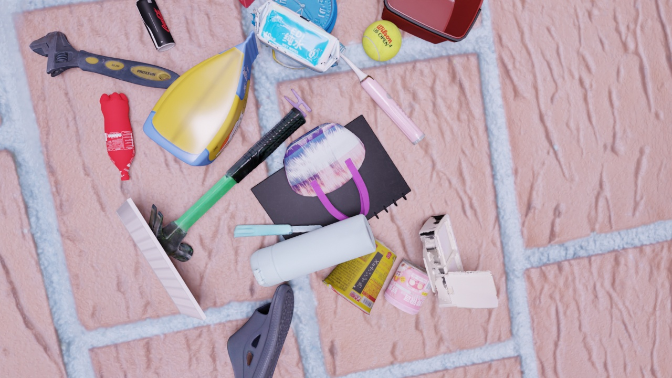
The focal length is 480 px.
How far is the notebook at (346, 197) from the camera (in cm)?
84.1
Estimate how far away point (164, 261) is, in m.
0.764
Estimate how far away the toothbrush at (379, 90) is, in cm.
82.6
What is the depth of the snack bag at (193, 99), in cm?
73.8
